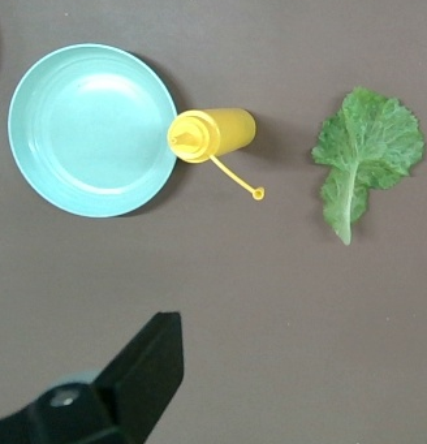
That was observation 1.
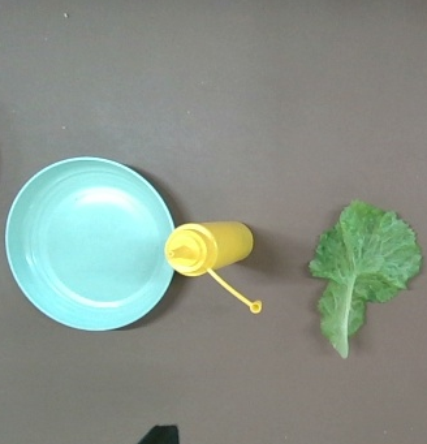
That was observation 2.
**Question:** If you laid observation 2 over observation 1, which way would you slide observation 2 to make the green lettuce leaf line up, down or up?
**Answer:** Up.

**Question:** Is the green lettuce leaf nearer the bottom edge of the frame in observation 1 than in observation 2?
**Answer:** No.

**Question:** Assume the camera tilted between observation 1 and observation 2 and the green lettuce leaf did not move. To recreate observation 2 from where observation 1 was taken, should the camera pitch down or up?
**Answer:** Up.

